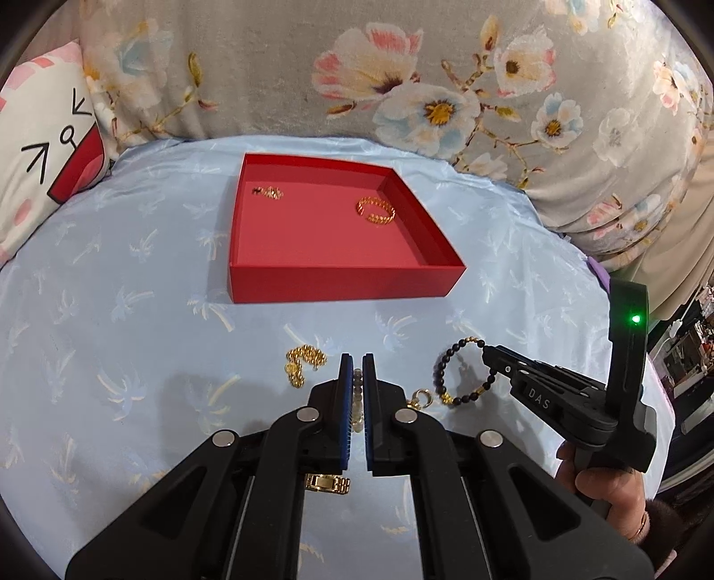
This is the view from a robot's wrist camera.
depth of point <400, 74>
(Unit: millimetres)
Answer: 384
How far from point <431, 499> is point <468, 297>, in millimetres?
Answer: 319
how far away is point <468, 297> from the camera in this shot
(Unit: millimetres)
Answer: 331
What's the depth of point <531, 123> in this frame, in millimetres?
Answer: 456
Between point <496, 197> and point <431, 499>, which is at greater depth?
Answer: point <496, 197>
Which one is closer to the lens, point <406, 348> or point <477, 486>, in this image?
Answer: point <477, 486>
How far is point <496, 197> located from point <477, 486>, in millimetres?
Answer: 637
